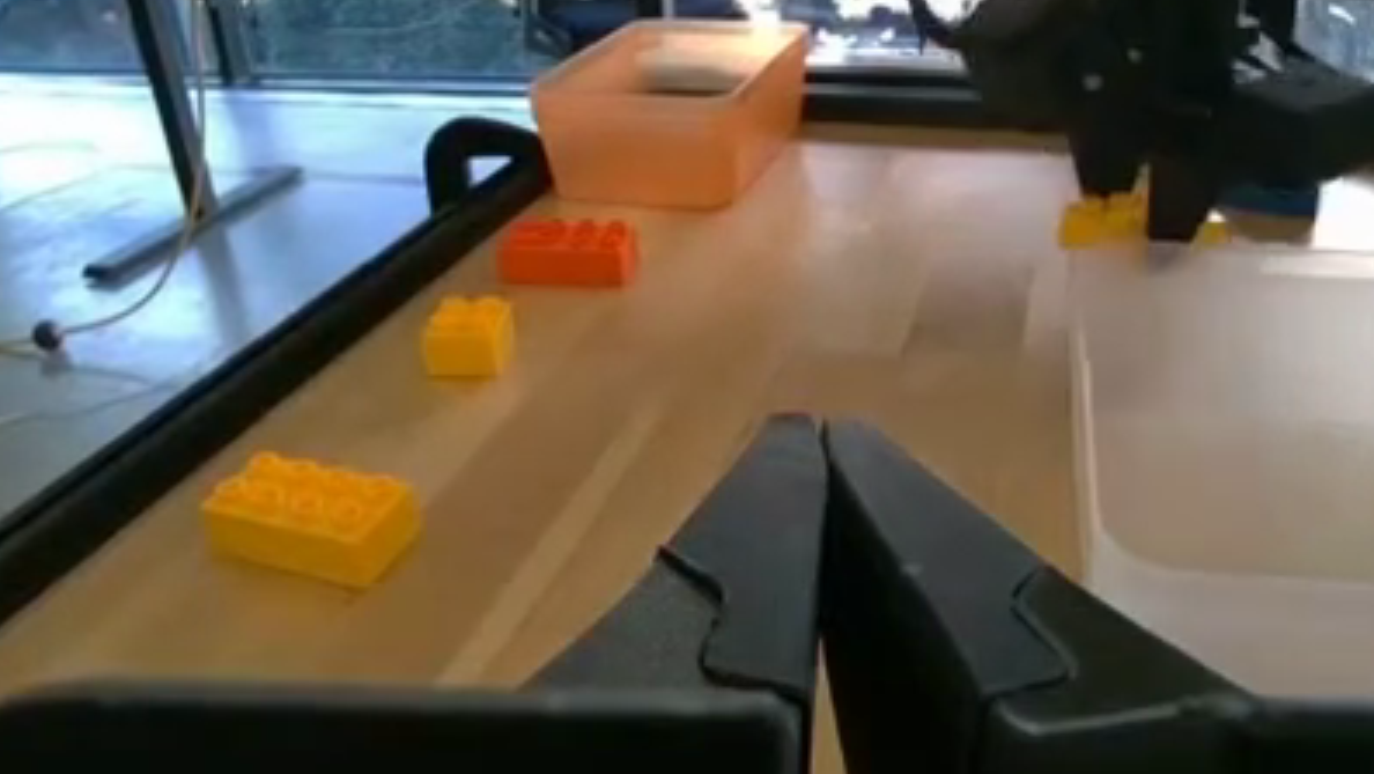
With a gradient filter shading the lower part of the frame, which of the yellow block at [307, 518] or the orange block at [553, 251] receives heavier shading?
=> the yellow block
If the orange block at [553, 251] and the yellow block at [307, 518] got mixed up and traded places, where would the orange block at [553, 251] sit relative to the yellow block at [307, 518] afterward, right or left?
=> left
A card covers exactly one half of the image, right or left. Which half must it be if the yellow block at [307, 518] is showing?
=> right
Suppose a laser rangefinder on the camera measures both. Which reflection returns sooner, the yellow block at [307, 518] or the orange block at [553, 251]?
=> the yellow block
